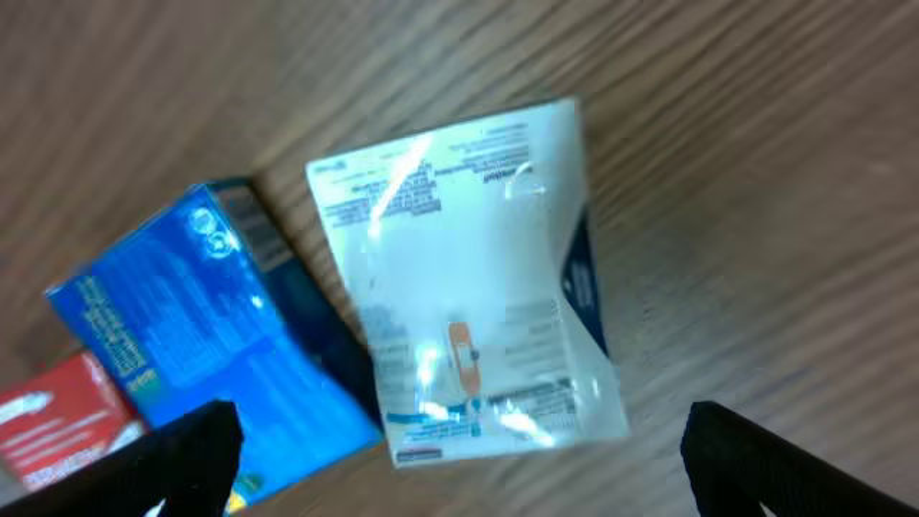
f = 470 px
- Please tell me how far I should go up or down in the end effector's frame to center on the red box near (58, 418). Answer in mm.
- 68 mm down
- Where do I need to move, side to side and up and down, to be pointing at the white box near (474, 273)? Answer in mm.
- 6 mm right and 8 mm up
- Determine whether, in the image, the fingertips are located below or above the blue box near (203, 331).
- below
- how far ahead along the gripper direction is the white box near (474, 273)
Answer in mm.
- 54 mm
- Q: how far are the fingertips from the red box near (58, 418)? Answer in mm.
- 191 mm
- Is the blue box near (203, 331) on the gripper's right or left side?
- left
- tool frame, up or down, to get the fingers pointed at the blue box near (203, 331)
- down
